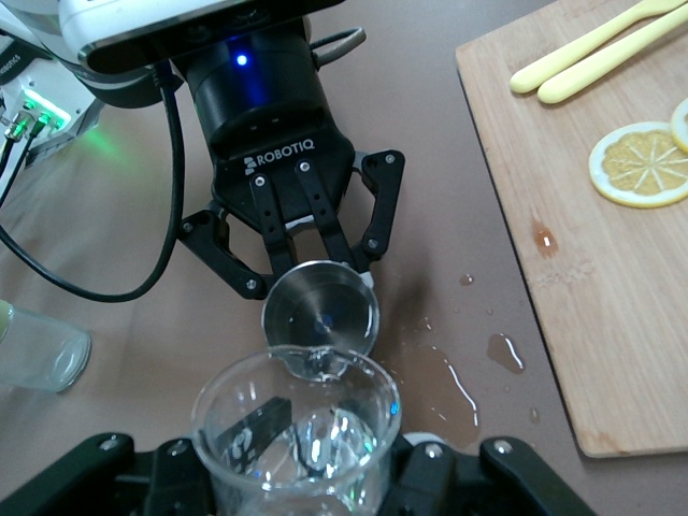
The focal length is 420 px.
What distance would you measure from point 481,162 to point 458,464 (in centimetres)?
26.2

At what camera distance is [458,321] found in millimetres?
271

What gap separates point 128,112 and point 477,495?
0.803 meters

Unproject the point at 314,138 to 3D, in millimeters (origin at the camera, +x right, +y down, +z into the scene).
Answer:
(-18, -67, 227)

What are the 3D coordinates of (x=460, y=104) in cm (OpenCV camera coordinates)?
(9.9, -13.5, 35.9)

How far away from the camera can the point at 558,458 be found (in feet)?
0.698

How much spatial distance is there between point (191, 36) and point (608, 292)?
0.784 feet

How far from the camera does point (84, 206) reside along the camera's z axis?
2.043ft

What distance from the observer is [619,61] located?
0.277 metres

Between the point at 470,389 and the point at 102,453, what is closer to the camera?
the point at 102,453

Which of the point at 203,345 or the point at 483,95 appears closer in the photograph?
the point at 483,95

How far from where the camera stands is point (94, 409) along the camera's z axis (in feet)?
1.316

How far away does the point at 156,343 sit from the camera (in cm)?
40.2

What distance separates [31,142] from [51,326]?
1.908 ft

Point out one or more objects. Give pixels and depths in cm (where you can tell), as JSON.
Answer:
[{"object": "glass cup", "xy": [296, 431]}, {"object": "wet puddle", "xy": [430, 376], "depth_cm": 26.3}, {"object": "jigger", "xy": [320, 307], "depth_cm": 17.7}]

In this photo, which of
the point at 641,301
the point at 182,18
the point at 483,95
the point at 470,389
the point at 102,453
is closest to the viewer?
the point at 102,453

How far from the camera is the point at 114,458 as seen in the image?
0.322 feet

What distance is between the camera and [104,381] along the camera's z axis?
0.413 meters
